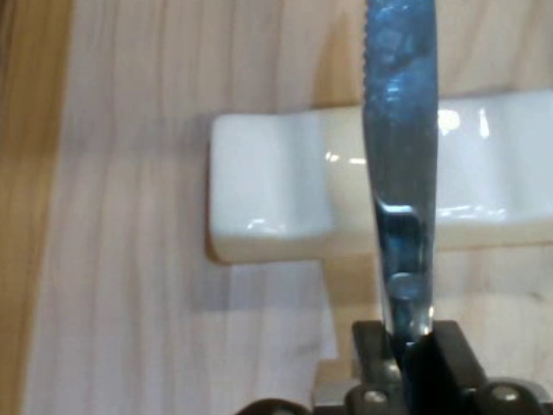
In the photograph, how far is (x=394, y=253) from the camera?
6.79 inches

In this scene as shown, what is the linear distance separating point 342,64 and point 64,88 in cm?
9.3

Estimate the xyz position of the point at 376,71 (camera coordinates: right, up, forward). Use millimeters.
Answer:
(19, 26, 165)

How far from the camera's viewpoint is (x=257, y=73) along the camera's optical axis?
278 millimetres

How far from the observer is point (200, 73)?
280 millimetres

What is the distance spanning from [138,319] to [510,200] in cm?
11.4

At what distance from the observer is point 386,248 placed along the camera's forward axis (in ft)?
0.568

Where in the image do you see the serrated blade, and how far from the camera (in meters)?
[398,99], 0.166 meters

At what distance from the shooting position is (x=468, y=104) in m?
0.251

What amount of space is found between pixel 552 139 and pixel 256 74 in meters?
0.095

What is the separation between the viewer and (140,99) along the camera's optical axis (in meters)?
0.278

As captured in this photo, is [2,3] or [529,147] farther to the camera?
[529,147]

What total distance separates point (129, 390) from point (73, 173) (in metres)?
0.073

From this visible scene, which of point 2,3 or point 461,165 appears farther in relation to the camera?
point 461,165

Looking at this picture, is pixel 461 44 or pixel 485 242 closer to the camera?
pixel 485 242

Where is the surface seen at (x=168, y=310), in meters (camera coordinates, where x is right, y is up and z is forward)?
(-0.033, -0.031, 0.254)

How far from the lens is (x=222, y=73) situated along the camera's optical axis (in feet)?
0.916

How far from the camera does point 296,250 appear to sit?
0.815 feet
